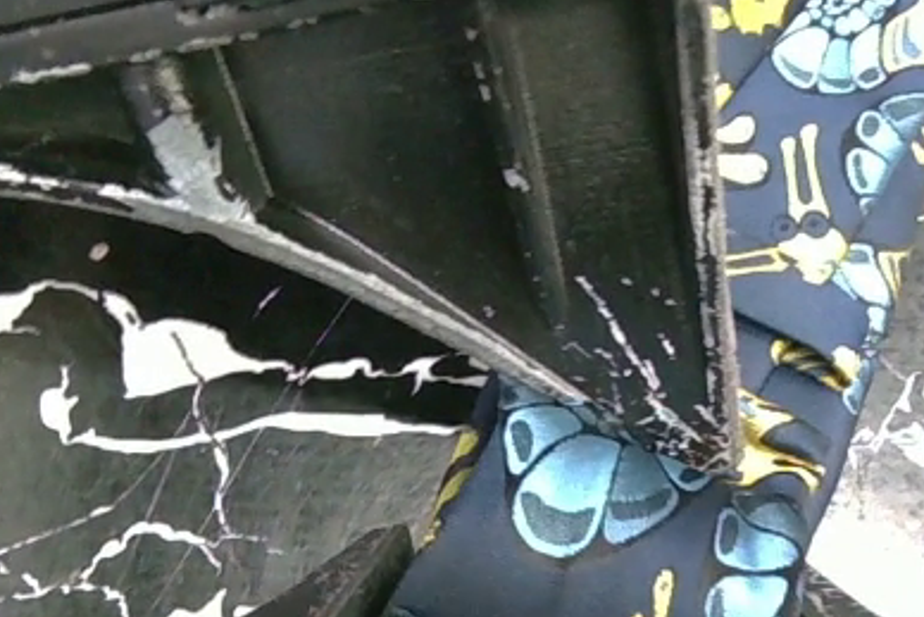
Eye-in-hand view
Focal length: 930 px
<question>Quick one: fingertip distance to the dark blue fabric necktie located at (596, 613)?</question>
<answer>~2.6 centimeters</answer>
